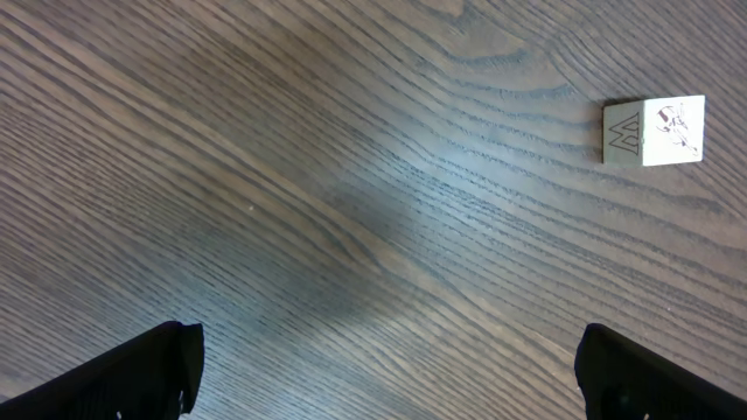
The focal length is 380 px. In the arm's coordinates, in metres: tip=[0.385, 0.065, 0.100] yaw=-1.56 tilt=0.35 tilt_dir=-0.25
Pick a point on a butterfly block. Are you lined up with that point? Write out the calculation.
Butterfly block: pixel (651, 127)
Spot straight below the gripper: (354, 249)
Gap right in the picture ≈ 0.137 m
Gap up in the picture ≈ 0.065 m
Picture right, in the arm's axes = (cos(yaw), sin(yaw)) = (cos(-1.56), sin(-1.56)) = (0.011, -1.000)
Picture up, in the arm's axes = (-sin(yaw), cos(yaw)) = (1.000, 0.011)
Move = gap right · picture right + gap up · picture up = 0.137 · (0.011, -1.000) + 0.065 · (1.000, 0.011) = (0.067, -0.136) m
Goal = tip + move = (0.385, 0.065) + (0.067, -0.136) = (0.452, -0.071) m
Distance to move = √(0.067² + (-0.136)²) = 0.152 m
Lined up (within 0.02 m)? 0.152 ≥ 0.02, so no
